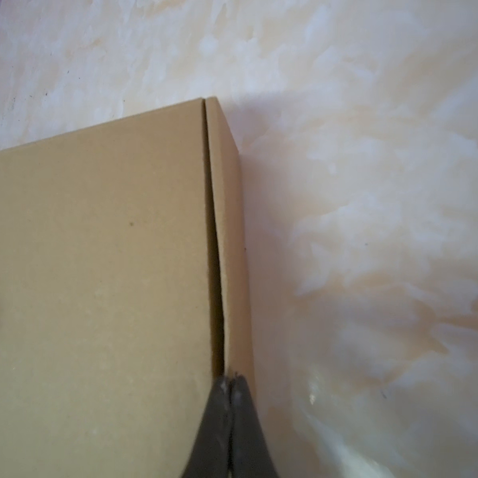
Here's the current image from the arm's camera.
Prompt: What would it take, sideways and vertically, for the arm to point at the cardboard seen at (x=98, y=316)?
Response: Translate 5.7 cm left and 0.7 cm up.

Prompt: Would the hand remain short of the cardboard seen at (x=98, y=316) following a 7 cm forward move along its axis? (Y/N)
Response: N

